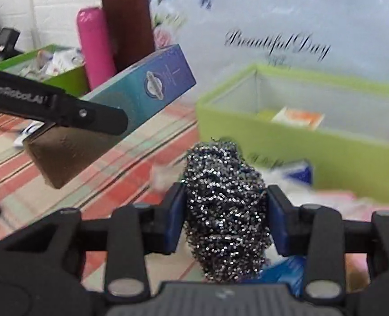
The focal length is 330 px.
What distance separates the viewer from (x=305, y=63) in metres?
0.46

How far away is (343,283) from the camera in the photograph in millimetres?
61

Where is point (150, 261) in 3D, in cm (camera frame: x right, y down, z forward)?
(-4.5, 10.5, 32.7)

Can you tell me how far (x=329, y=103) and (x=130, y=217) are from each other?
1.416 ft

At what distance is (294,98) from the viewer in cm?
48.9

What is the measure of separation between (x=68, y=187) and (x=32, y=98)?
313 millimetres

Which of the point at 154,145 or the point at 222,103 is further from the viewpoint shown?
the point at 154,145

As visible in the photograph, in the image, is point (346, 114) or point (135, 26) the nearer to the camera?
point (346, 114)

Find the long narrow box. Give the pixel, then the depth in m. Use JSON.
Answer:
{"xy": [153, 86], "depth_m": 0.246}

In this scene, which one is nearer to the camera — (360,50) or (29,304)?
(29,304)

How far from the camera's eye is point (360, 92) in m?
0.42

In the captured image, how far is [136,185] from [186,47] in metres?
0.28

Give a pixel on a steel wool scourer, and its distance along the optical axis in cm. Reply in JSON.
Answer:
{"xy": [226, 210], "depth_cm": 12.3}

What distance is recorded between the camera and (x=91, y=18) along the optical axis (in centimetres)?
60.7

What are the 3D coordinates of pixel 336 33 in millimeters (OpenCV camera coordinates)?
(193, -167, 406)

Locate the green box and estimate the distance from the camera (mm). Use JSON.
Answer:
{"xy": [314, 151], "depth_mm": 337}

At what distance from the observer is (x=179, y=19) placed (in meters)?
0.55

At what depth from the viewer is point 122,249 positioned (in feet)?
0.25

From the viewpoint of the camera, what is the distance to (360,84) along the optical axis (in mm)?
413

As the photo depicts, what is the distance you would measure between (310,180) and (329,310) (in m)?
0.29
